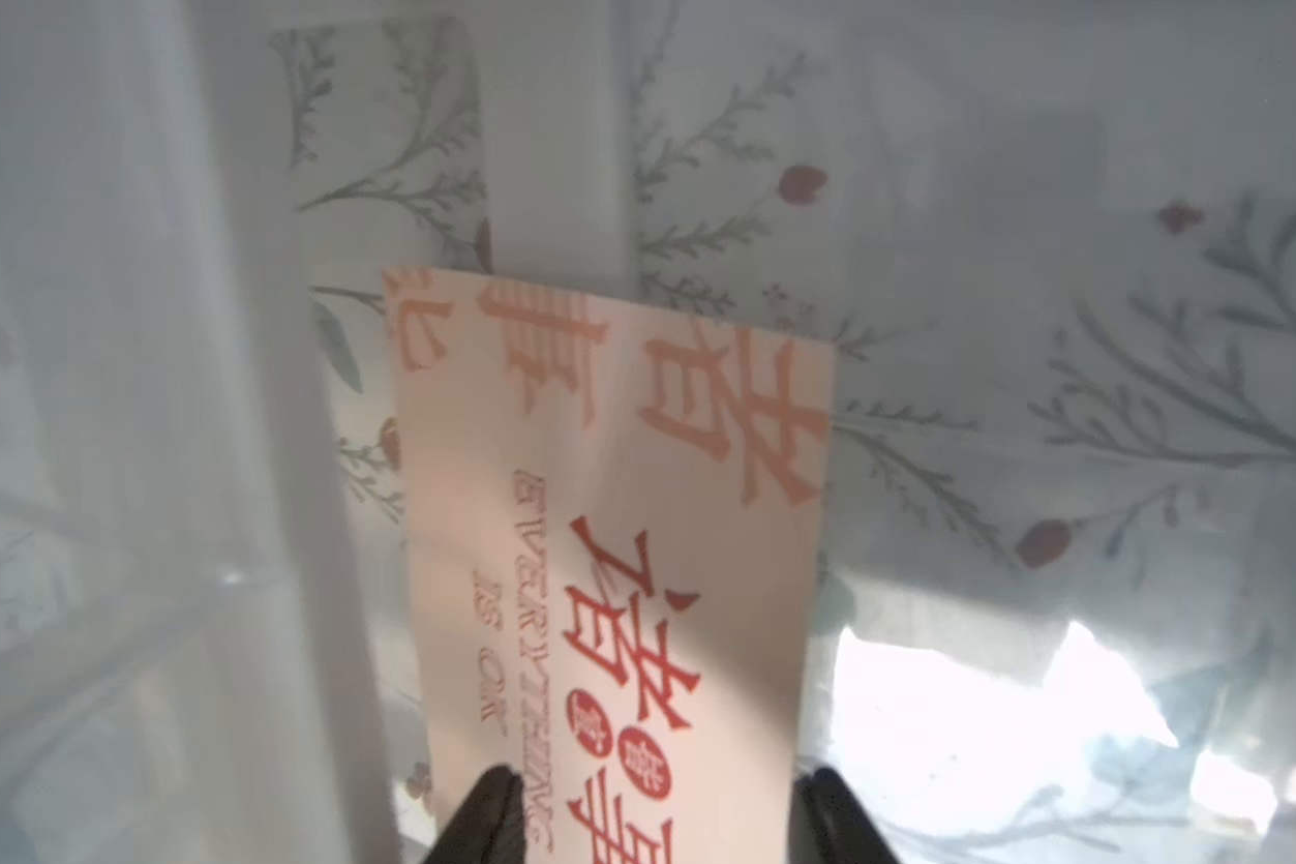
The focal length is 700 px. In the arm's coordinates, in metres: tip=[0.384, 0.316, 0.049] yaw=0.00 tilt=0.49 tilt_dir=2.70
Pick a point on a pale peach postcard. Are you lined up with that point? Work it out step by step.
Pale peach postcard: at (547, 661)
Where the gripper would land: (692, 769)
Gap right in the picture ≈ -0.028 m
Gap up in the picture ≈ 0.006 m
Picture right, in the arm's axes = (cos(yaw), sin(yaw)) = (cos(0.00), sin(0.00)) = (1.000, 0.000)
Picture up, in the arm's axes = (-sin(yaw), cos(yaw)) = (0.000, 1.000)
Move = gap right · picture right + gap up · picture up = -0.028 · (1.000, 0.000) + 0.006 · (0.000, 1.000) = (-0.028, 0.006) m
Goal = tip + move = (0.384, 0.316) + (-0.028, 0.006) = (0.356, 0.322) m
Distance to move = √((-0.028)² + 0.006²) = 0.029 m
Lined up (within 0.02 m)? 0.029 ≥ 0.02, so no
